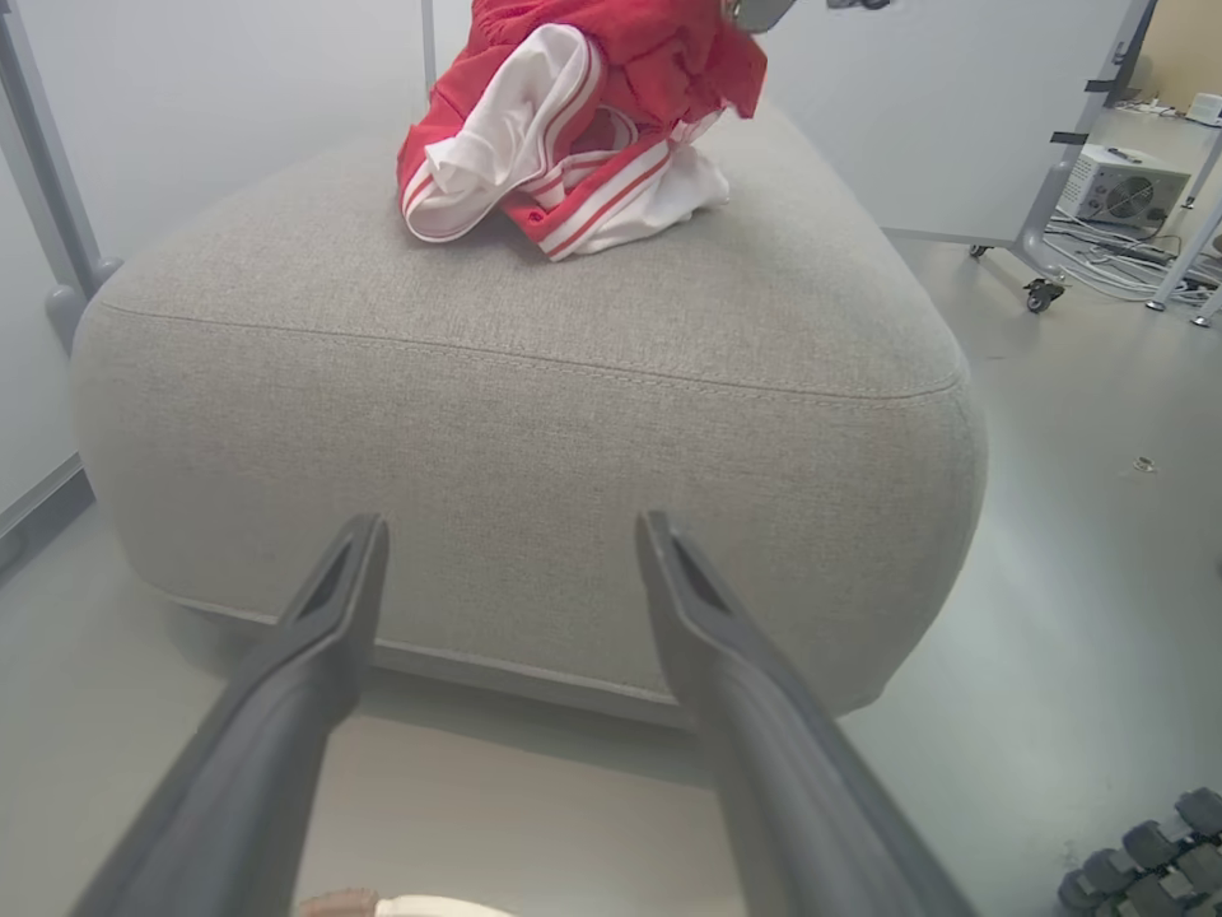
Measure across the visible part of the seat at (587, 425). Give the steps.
Actual size ~ 52.6 cm
Edge pixels: (83, 463), (975, 396)
Size in pixels = sqrt((975 - 83)**2 + (463 - 396)**2) = 895 px
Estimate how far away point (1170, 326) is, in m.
1.201
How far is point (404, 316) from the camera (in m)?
0.328
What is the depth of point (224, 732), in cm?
6.8
